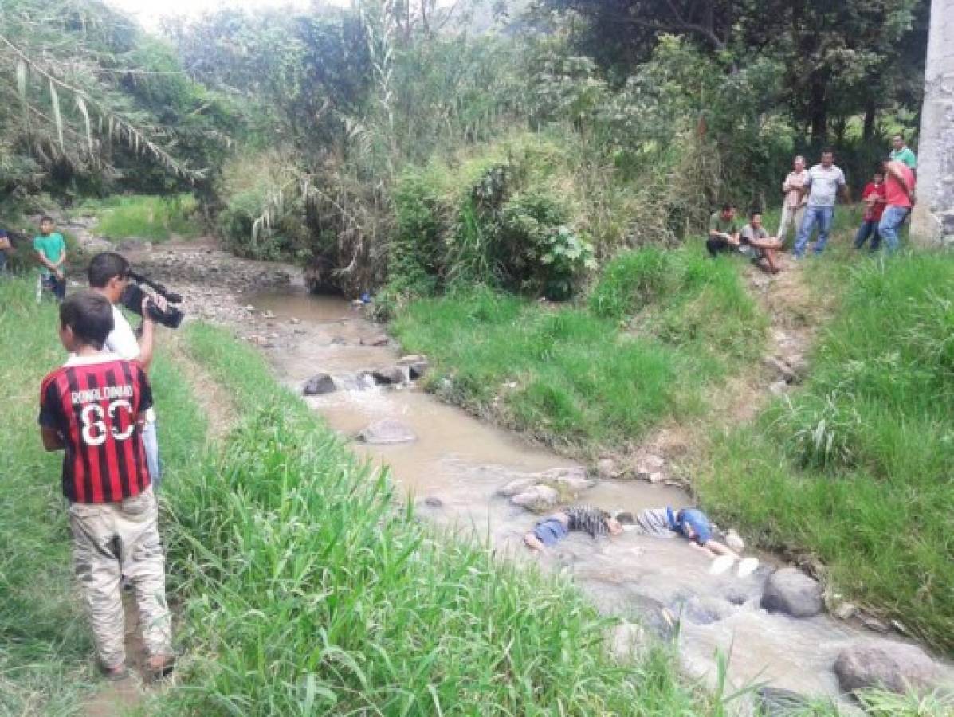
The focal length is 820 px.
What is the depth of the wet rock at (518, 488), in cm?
758.2
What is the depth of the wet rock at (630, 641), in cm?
426.6
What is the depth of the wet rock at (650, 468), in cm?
814.8
